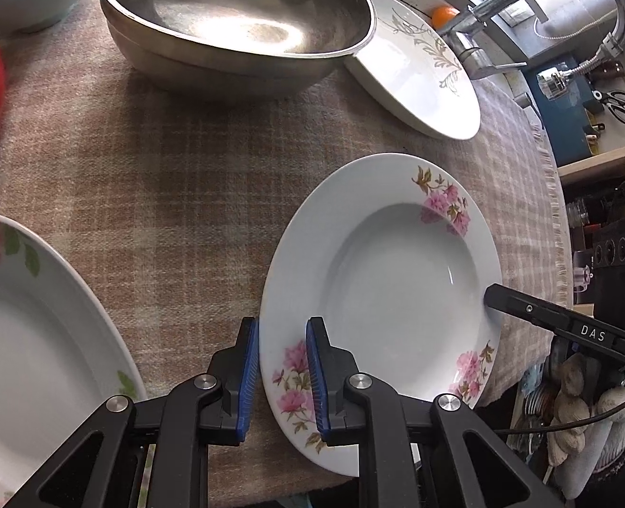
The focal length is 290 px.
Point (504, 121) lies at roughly 33.5 centimeters from the camera.
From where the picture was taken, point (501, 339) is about 26.8 centimeters away.
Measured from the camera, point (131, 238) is 12.2 centimeters away.
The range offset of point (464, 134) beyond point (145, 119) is 8.4 centimeters.
